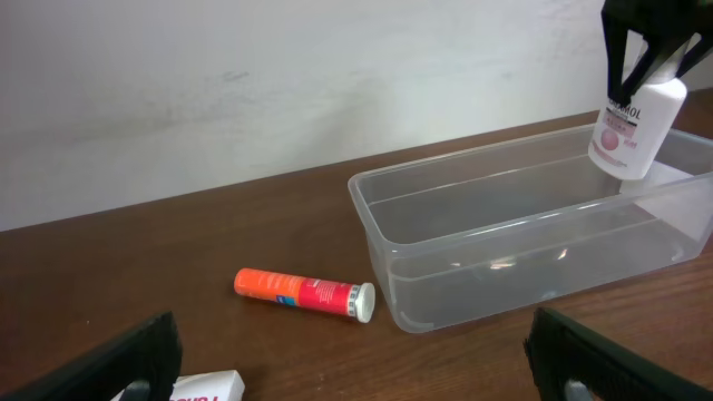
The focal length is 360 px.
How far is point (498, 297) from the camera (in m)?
0.309
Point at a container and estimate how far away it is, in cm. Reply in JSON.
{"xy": [506, 227], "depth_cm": 26.4}
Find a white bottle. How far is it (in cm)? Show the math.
Pixel: (632, 127)
Endpoints: (608, 172), (665, 62)
Span in the image = sqrt((665 - 608)^2 + (172 - 62)^2) = 124 px
True span ≈ 10.5 cm
Depth = focal length * true span / span in the image = 360 * 10.5 / 124 = 30.5 cm
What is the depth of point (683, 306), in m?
0.291
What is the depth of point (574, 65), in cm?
65.7
